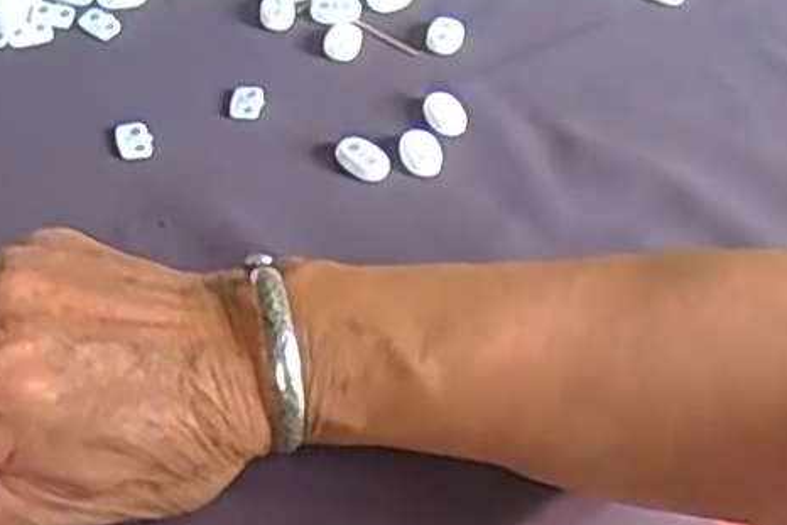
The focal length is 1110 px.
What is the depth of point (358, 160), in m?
0.423
